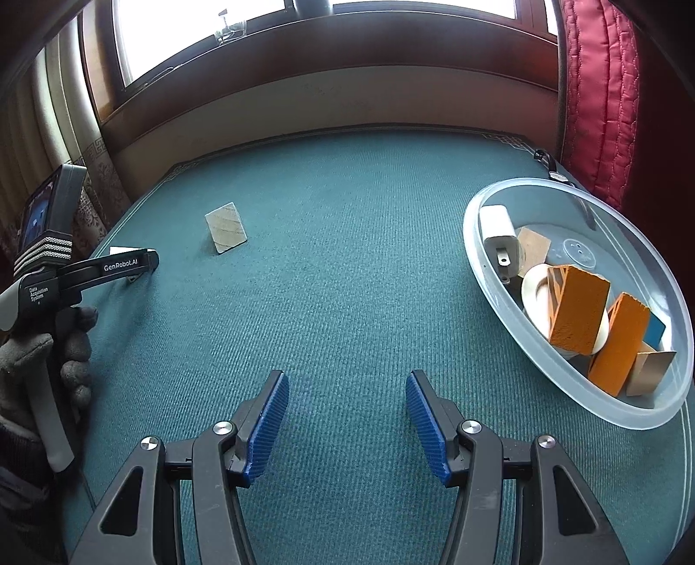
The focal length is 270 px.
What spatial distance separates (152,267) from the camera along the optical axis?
0.726 ft

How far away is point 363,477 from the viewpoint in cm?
10.6

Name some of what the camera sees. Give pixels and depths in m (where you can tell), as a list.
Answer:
- red quilted cushion (600, 100)
- pale tilted block (226, 227): 0.219 m
- white charger (500, 235): 0.129 m
- clear plastic bowl (480, 270)

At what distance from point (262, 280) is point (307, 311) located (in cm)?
4.9

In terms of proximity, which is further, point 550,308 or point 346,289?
point 346,289

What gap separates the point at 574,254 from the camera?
168mm

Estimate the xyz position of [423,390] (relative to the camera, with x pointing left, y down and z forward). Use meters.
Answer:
(-0.029, 0.033, 0.100)

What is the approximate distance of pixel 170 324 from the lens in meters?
0.177

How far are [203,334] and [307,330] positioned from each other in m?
0.077

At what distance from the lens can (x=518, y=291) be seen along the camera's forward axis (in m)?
0.152

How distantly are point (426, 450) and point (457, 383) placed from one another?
5.4 cm

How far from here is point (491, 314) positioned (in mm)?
151

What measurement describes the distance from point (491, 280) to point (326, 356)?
0.099m

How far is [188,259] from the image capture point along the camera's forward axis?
225 millimetres

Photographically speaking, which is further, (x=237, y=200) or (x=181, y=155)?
(x=181, y=155)

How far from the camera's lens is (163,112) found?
1.180ft

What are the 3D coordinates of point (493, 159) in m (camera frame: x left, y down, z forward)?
(-0.200, -0.205, 0.292)
